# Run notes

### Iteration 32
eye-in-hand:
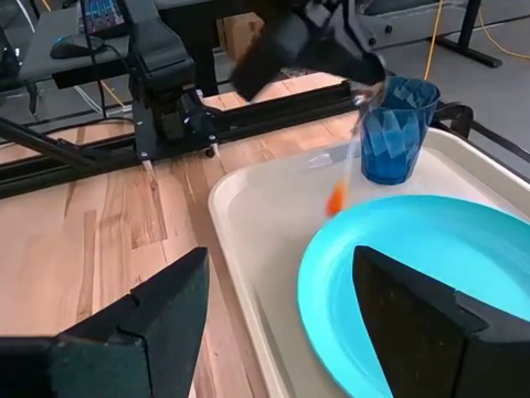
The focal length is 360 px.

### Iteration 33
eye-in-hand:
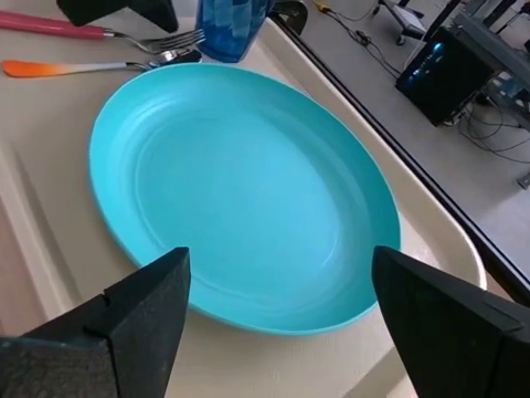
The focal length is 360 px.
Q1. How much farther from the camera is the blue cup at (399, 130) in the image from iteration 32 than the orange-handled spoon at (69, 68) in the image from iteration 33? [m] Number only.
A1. 0.092

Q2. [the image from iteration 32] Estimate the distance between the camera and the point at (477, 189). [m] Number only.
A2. 0.449

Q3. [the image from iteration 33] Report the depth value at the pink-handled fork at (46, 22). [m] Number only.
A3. 0.308

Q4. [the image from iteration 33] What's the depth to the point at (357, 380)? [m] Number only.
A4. 0.244

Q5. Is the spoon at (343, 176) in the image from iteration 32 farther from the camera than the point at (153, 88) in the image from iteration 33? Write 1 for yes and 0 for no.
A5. 1

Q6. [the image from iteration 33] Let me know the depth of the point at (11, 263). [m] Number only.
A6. 0.198

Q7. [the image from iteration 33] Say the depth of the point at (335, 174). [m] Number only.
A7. 0.353

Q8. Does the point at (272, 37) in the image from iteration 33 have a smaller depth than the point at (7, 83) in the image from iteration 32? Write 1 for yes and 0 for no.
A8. 1

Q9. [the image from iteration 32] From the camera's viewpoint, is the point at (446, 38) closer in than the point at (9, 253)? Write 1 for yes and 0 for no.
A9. 0

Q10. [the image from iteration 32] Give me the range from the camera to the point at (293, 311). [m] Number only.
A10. 0.339

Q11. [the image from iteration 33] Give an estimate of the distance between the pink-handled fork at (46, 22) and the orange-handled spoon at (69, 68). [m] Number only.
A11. 0.052

